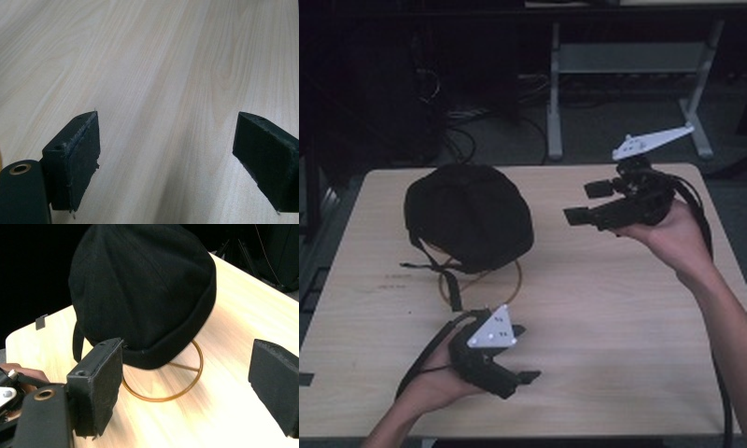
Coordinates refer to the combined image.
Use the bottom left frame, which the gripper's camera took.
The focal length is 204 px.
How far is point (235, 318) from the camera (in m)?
0.429
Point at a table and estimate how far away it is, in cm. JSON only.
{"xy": [229, 410], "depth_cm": 31.0}
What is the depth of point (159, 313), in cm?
18.0
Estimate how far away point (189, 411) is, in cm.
31.9
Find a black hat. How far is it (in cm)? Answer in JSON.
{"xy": [141, 289], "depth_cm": 17.5}
